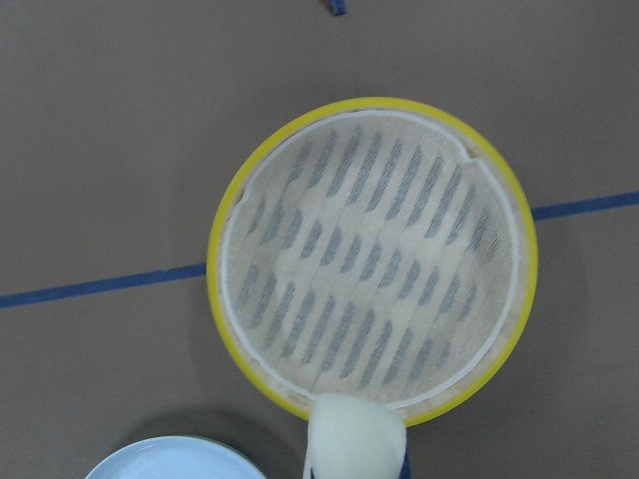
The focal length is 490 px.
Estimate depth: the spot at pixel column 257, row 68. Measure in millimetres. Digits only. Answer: 374
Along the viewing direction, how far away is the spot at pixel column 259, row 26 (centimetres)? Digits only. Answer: 37.4
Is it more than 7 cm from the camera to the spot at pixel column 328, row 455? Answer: Yes
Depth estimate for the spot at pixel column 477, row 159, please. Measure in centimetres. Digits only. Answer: 33.1
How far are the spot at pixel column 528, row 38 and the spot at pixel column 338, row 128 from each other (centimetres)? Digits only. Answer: 16.0
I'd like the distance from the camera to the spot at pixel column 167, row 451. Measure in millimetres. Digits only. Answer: 377
